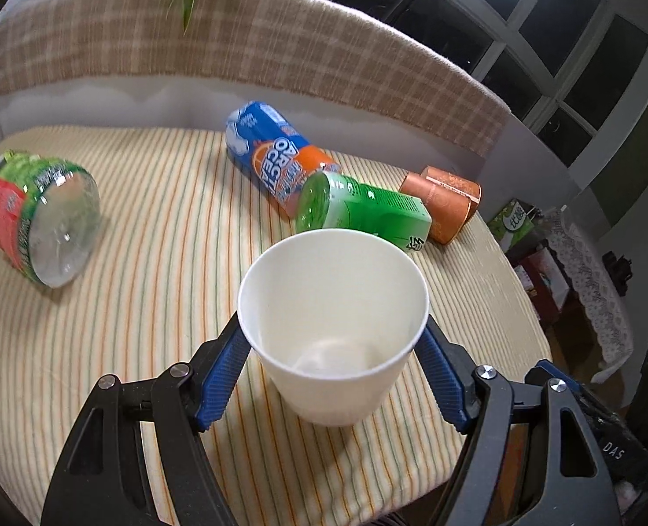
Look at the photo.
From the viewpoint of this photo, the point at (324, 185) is 206 millimeters away.
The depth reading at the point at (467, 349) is 246 millimeters.
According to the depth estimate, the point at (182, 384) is 68 millimeters from the camera.
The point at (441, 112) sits 373 millimeters from the camera.
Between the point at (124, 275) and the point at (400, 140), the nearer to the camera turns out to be the point at (124, 275).
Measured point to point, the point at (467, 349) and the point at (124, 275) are 319 millimeters apart.
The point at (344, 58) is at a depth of 274 millimeters.
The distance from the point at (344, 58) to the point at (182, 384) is 368 millimeters.
